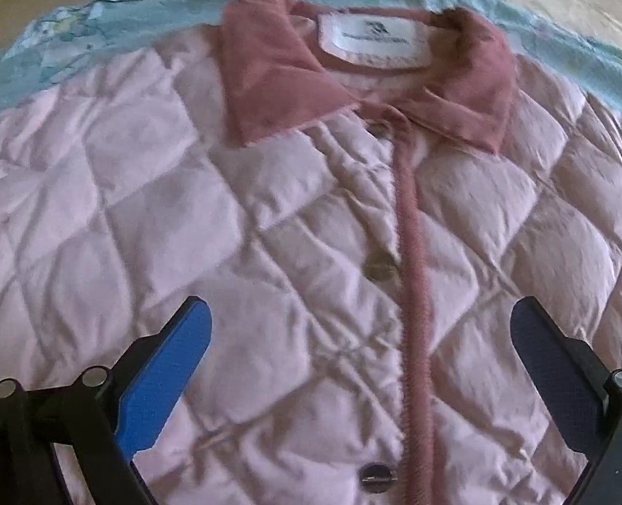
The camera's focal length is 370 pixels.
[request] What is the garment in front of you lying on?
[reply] A light blue patterned cloth
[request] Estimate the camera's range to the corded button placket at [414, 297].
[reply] In this image, the depth of the corded button placket at [414, 297] is roughly 16.3 cm.
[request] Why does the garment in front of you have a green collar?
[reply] It doesn't; the collar is dusty pink.
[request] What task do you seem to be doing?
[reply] I seem to be handling a garment that is laid out flat, perhaps to fold it.
